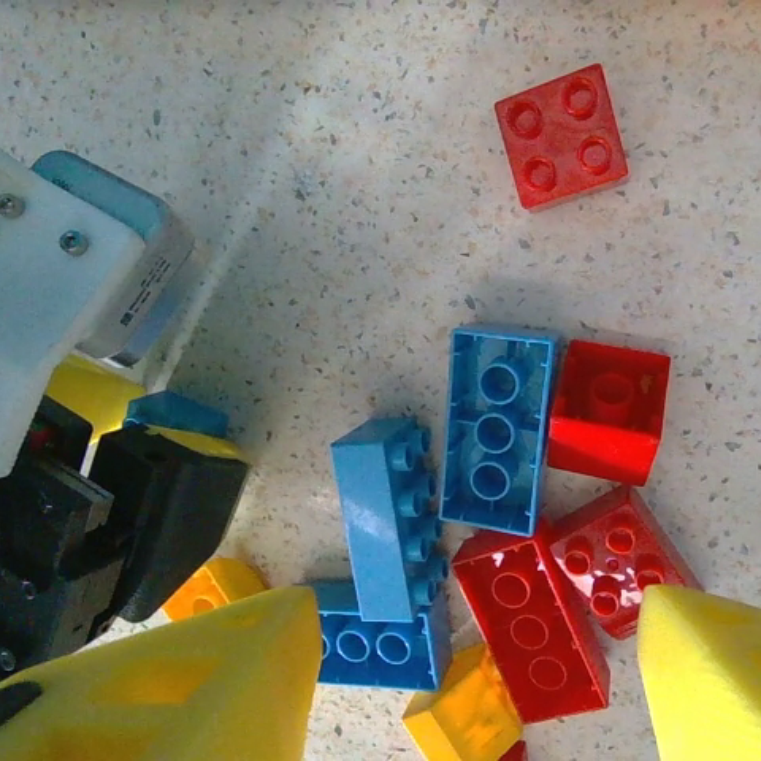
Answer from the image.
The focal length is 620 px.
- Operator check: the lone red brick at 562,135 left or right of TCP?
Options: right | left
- right
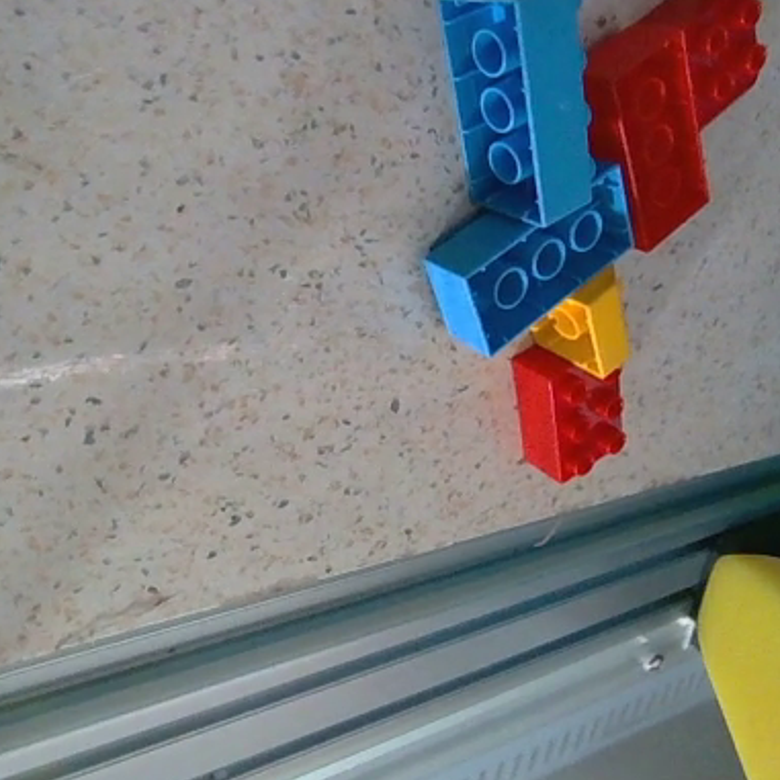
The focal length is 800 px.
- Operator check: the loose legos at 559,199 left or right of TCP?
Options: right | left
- right
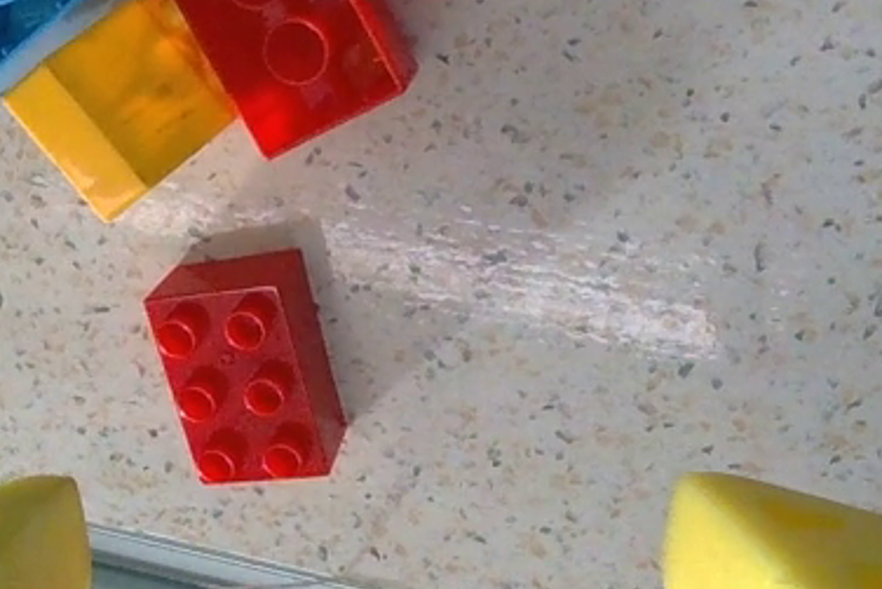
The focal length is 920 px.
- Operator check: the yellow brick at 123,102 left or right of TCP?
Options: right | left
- left
